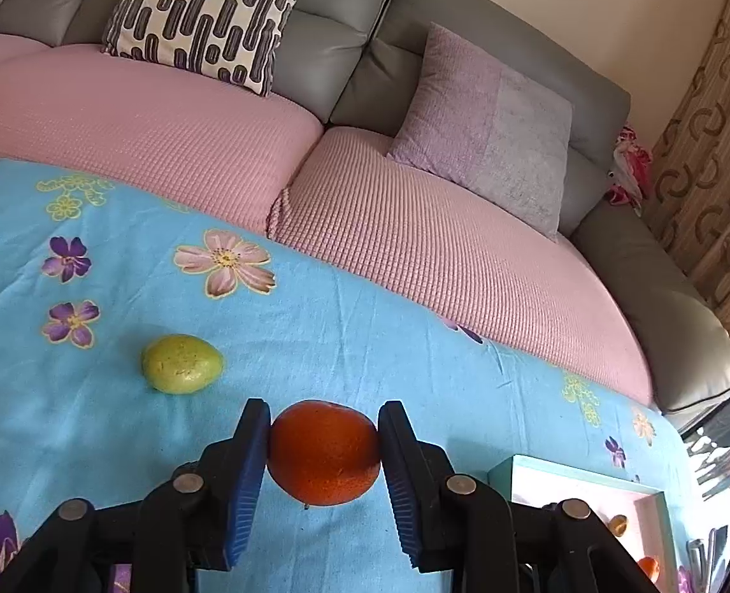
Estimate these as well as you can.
camera depth of point (x=181, y=100) (inches): 20.5
point (x=326, y=519) or point (x=185, y=178) in front: point (x=326, y=519)
estimated depth of point (x=421, y=194) (inches): 24.0
